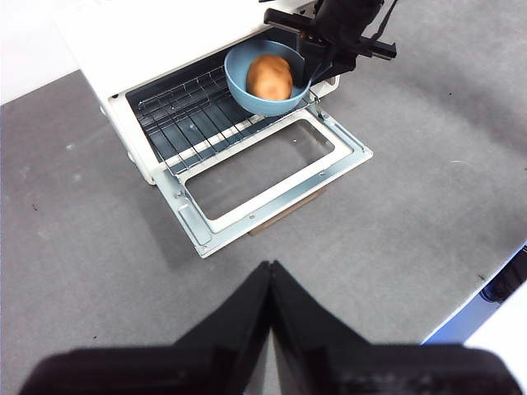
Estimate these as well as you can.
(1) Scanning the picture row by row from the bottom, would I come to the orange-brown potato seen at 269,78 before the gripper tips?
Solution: no
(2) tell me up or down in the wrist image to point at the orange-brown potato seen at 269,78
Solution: up
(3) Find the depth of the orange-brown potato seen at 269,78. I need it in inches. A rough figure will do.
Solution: 20 inches
